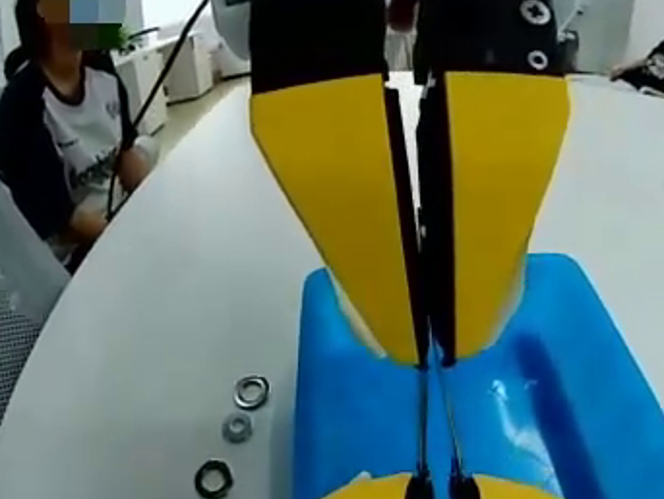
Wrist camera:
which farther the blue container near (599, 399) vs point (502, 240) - The blue container near (599, 399)
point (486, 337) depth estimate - 6.2 cm
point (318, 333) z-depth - 16.5 cm
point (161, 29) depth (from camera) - 408.8 cm
